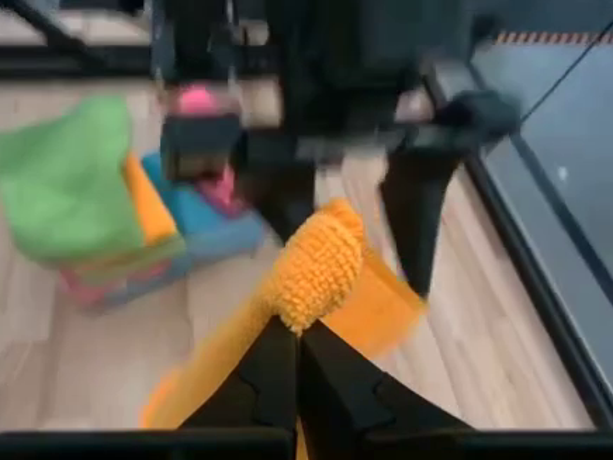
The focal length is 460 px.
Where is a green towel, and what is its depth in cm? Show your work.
Position in the image: (59, 155)
Edge pixels: (0, 192), (121, 172)
Size in the image = sqrt((121 - 0)^2 + (192 - 172)^2) = 123 px
True size ≈ 10.3 cm
Depth = focal length * true size / size in the image = 460 * 10.3 / 123 = 38.5 cm
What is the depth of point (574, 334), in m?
0.49
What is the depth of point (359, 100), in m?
0.22
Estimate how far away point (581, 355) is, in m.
0.47
